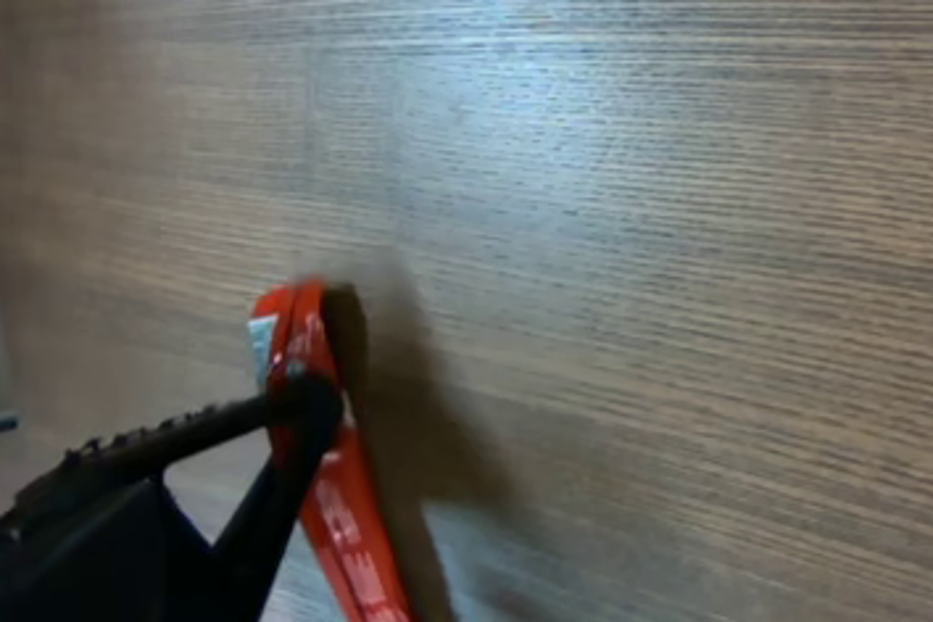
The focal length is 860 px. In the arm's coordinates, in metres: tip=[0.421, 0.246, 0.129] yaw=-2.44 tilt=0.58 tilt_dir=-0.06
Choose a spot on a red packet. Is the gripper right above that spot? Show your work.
Red packet: pixel (285, 325)
Spot straight below the gripper: (808, 336)
Gap right in the picture: about -0.165 m
Gap up in the picture: about -0.007 m
Picture right, in the arm's axes = (cos(yaw), sin(yaw)) = (cos(-2.44), sin(-2.44)) = (-0.764, -0.645)
Picture up, in the arm's axes = (-sin(yaw), cos(yaw)) = (0.645, -0.764)
Move = gap right * picture right + gap up * picture up = -0.165 * (-0.764, -0.645) + (-0.007) * (0.645, -0.764) = (0.122, 0.112) m
Target = tip + move = (0.421, 0.246) + (0.122, 0.112) = (0.543, 0.358) m
Length of the move = sqrt(0.122^2 + 0.112^2) = 0.166 m
Lined up (within 0.02 m)? 0.166 >= 0.02, so no
